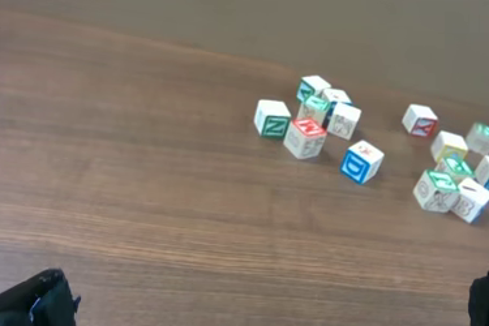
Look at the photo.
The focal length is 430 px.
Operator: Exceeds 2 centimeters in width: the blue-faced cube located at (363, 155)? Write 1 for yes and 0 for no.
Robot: 1
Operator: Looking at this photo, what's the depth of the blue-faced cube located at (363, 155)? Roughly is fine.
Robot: Maybe 43 centimeters.
